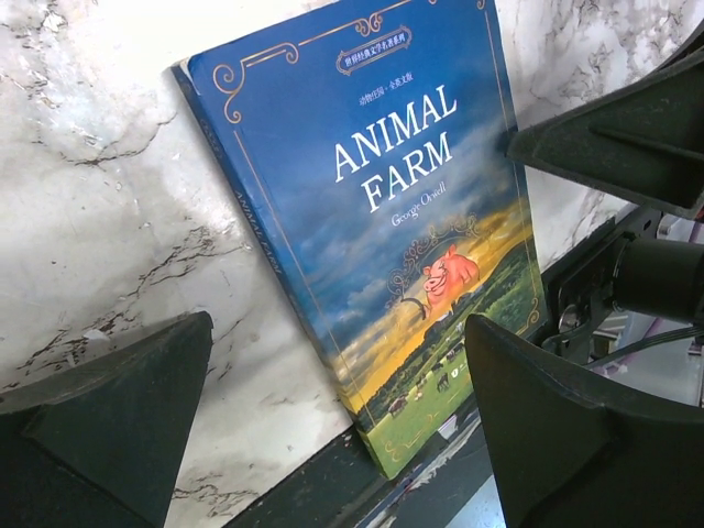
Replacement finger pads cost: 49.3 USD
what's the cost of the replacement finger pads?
49.3 USD
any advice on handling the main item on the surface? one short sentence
Grip the paperback firmly by its spine and pages together so the cover doesn't flop open or bend.
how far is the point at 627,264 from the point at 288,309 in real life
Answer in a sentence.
The distance is about 29.0cm.
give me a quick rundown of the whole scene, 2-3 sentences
A blue paperback copy of Animal Farm by George Orwell lies face up on a white marble-patterned surface, near its edge. Its cover shows a pink pig above a green field with grazing animals. Dark gripper fingers come in from the left, right and bottom of the frame, with black hardware and a cable at the right.
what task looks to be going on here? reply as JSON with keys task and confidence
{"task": "gripper positioned over a paperback, possibly to pick it up or move it", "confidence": "medium"}
